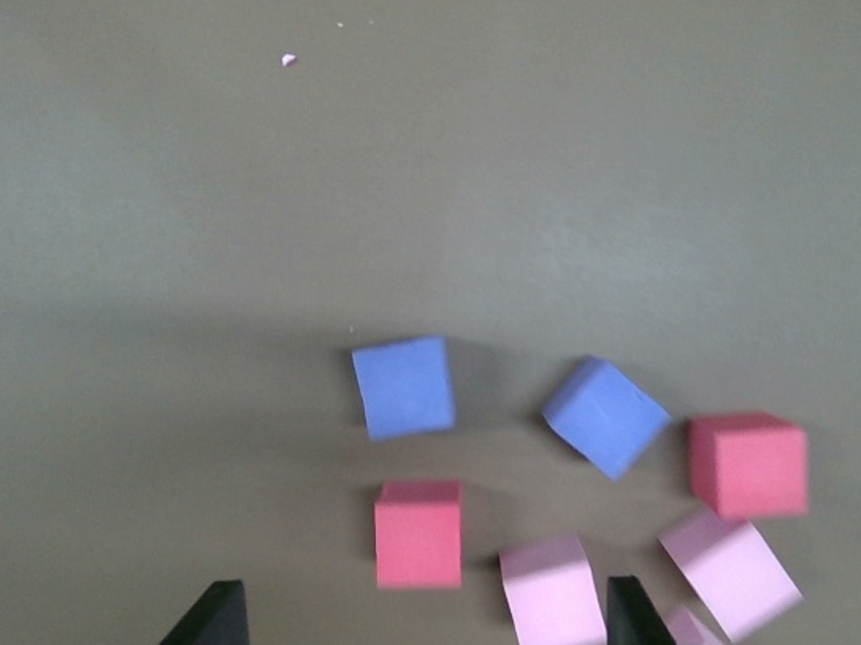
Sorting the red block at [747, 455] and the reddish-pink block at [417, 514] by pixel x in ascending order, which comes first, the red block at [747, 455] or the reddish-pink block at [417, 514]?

the reddish-pink block

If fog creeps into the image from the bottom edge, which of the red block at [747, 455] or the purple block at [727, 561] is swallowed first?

the purple block

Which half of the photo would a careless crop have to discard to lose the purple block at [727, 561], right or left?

right

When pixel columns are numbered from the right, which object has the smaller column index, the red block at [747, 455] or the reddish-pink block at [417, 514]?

the red block

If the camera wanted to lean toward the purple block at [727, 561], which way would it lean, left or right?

right

